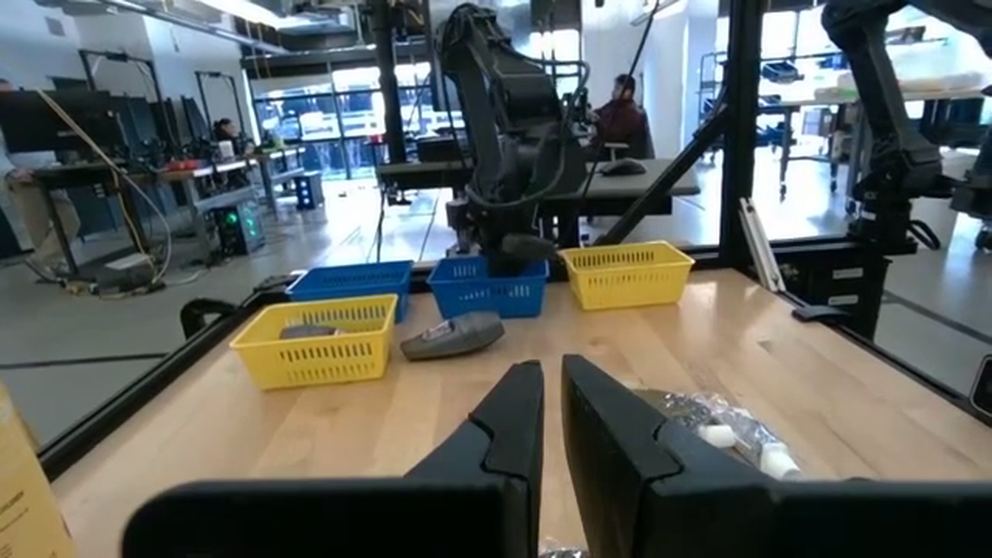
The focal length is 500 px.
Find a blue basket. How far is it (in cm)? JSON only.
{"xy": [470, 292], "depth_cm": 61.7}
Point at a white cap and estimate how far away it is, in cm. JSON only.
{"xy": [777, 456], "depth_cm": 32.7}
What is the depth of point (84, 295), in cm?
324.8
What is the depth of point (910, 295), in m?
2.382
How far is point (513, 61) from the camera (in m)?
0.578
